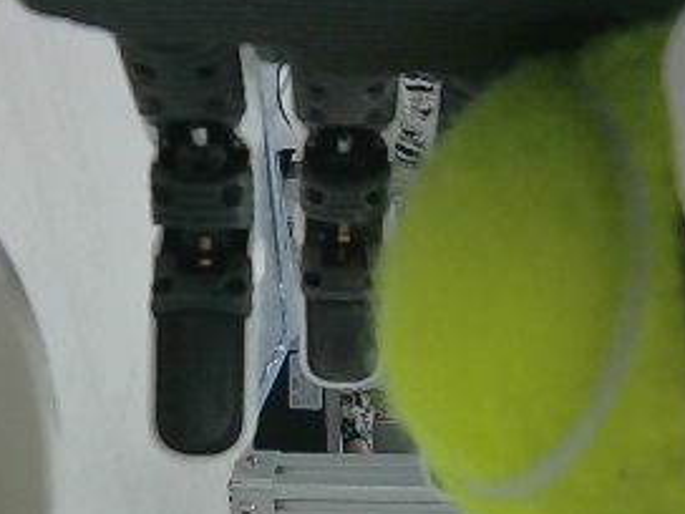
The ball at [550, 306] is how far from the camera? Estimated at 0.094 meters.
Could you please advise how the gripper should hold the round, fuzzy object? Gently, with fingers curved around it.
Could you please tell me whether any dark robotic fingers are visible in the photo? Yes, dark jointed robotic fingers are visible.
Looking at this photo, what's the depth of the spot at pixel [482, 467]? 0.099 meters or so.
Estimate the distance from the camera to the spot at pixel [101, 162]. The spot at pixel [101, 162] sits about 0.467 meters away.
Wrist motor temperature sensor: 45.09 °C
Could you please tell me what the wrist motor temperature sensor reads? 45.09 °C
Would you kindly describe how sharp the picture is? Rather soft and slightly blurry.
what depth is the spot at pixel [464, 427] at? I'd estimate 0.100 meters.
